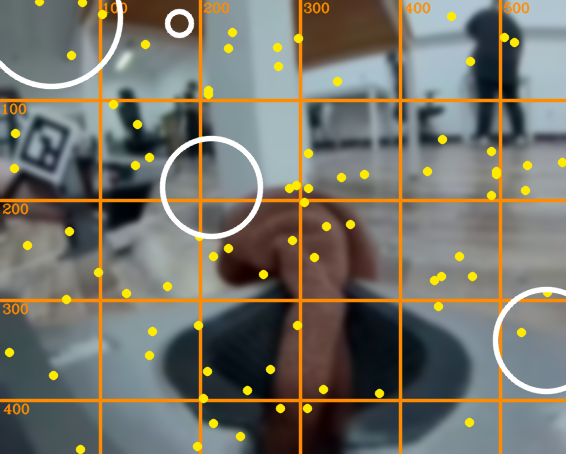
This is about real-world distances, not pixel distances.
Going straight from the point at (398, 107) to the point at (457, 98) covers 0.91m.
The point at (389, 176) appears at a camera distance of 1.12m.
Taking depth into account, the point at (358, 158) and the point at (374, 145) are 0.56m apart.
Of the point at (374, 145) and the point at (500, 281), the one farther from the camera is the point at (374, 145).
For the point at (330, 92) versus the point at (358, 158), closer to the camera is the point at (358, 158).
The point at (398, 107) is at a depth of 2.10m.
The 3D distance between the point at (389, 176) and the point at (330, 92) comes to 1.64m.
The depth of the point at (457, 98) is 1.96m.
